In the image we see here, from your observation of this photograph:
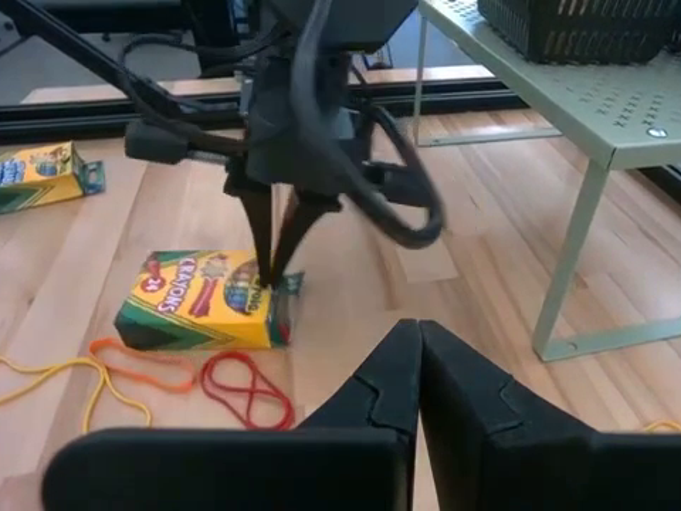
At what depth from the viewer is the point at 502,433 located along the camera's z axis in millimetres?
56

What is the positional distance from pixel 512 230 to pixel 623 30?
179 mm

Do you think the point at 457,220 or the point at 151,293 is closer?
the point at 151,293

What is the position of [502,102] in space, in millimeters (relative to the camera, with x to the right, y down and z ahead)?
(222, -208, 608)

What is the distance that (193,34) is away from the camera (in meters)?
0.93

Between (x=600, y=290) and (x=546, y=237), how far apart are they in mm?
71

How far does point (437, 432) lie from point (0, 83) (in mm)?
3451

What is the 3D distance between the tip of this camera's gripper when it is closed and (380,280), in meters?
0.25

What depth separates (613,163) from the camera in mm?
204

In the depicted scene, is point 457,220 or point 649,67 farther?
point 457,220

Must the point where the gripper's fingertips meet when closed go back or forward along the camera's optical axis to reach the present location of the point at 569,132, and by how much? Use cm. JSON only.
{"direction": "forward", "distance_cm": 12.3}

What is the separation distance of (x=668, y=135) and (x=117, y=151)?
1.749 feet

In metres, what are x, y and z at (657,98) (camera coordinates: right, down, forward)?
(0.179, -0.089, 0.243)

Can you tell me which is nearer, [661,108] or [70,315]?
[661,108]

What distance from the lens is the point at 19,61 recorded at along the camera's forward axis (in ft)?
10.02

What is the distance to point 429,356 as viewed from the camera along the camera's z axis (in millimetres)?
84

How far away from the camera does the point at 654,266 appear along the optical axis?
1.177ft

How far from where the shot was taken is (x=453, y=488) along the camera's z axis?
7.1 cm

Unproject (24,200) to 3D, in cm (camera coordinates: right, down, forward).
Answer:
(-29.3, -5.1, 45.2)

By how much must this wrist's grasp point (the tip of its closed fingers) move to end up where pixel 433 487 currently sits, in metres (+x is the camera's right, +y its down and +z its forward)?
(0.029, 0.102, 0.127)

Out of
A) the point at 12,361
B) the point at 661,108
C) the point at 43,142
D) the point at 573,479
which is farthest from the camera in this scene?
the point at 43,142

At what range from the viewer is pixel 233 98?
1.994 feet

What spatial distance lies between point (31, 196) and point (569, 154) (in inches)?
22.06

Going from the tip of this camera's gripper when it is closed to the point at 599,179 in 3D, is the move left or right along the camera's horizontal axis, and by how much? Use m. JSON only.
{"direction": "right", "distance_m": 0.107}

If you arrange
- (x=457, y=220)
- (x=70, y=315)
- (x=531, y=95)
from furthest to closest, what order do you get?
1. (x=457, y=220)
2. (x=70, y=315)
3. (x=531, y=95)

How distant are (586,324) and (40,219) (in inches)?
18.66

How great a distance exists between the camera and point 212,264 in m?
0.34
